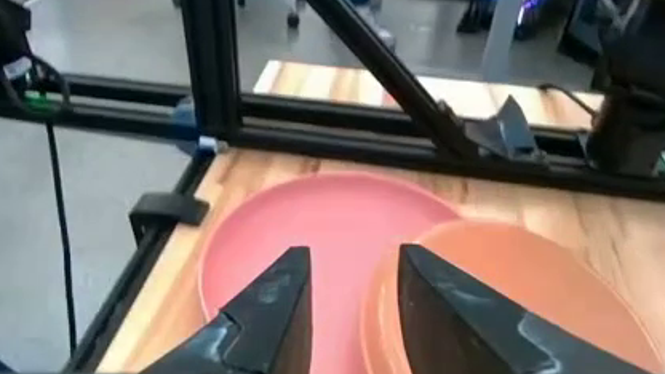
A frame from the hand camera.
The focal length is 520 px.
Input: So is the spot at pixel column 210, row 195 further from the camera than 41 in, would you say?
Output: no
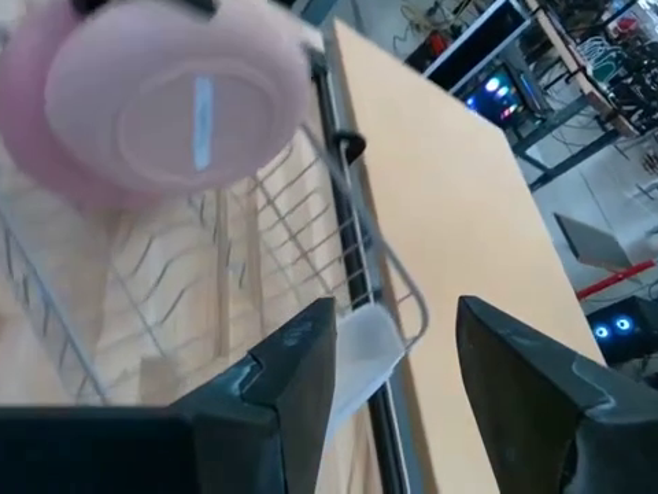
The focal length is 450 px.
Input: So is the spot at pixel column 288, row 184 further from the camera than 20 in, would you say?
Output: yes
